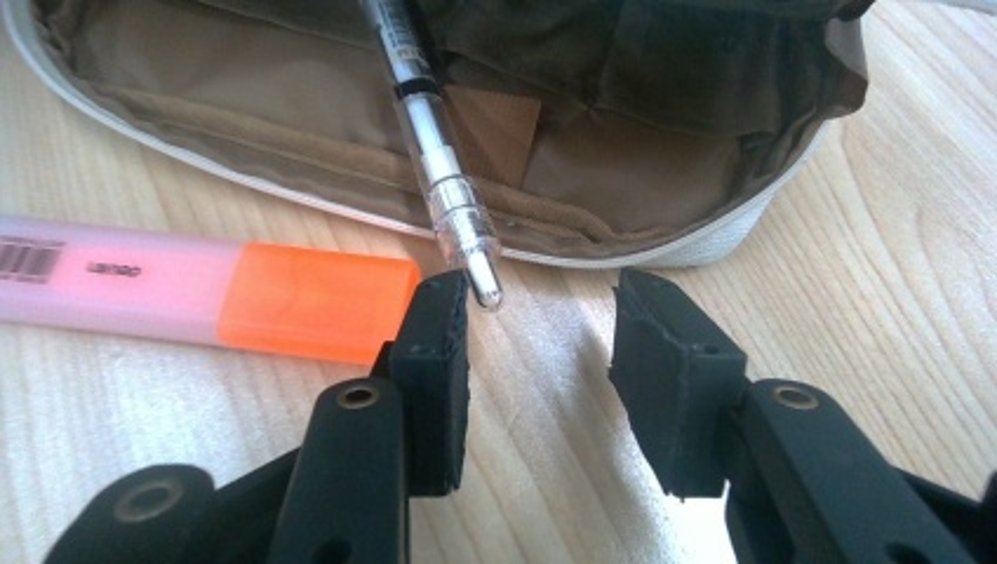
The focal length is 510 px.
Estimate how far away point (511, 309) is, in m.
0.126
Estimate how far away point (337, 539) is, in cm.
4.7
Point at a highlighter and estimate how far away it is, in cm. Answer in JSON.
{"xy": [255, 297], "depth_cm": 11.3}
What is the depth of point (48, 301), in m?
0.115
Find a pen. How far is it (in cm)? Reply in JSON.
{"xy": [462, 222], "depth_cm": 9.5}
